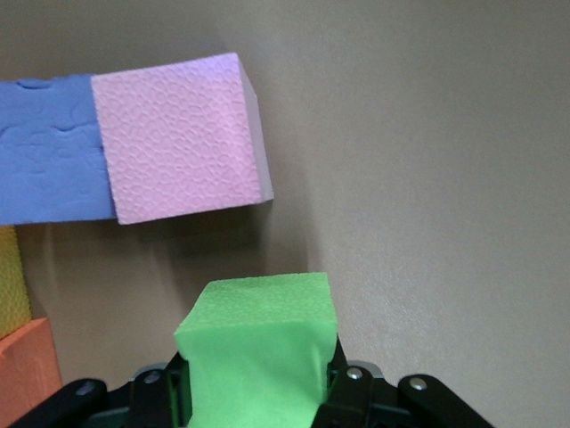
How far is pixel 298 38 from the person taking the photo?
0.19 m

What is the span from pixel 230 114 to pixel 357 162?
8.8 centimetres

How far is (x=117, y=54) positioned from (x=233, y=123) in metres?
0.11

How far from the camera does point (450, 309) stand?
203mm

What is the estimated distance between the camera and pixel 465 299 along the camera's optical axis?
0.20 m

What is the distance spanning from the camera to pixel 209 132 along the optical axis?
0.451 feet

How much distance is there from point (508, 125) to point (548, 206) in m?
0.05

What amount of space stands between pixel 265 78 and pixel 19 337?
0.19m

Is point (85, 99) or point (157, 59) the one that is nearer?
point (85, 99)

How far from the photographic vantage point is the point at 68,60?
0.635ft

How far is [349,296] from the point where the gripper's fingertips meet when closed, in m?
0.06

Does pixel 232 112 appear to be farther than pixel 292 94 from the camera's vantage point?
No

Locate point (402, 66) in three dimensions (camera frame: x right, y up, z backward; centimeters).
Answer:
(6.5, 8.4, -19.3)

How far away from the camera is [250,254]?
0.660 feet

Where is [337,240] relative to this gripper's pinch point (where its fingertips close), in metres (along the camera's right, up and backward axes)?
(0.040, 0.045, -0.037)

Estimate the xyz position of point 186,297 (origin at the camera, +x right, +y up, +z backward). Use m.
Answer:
(-0.059, -0.048, -0.203)

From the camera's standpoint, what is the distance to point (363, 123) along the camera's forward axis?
19.6 cm

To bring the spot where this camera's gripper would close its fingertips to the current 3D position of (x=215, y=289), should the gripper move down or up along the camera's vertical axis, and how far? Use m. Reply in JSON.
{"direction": "up", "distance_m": 0.026}

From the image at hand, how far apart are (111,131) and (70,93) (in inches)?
0.97

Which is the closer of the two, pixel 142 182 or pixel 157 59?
pixel 142 182

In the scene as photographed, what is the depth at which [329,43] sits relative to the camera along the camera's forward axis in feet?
0.63

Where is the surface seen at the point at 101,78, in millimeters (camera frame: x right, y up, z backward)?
(-74, 55, -137)

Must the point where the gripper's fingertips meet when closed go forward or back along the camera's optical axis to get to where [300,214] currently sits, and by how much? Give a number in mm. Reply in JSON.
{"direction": "forward", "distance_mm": 36}

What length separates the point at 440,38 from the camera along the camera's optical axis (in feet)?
0.63

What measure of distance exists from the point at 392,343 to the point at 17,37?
10.97 inches
